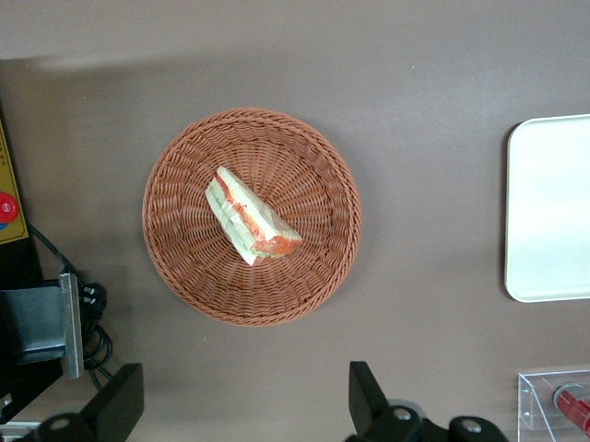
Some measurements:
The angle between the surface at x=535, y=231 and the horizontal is 0 deg.
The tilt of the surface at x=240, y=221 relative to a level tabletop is 38 deg.
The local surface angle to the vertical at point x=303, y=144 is 28 deg.
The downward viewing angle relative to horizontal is 81 deg.
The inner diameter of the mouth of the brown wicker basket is 274mm.
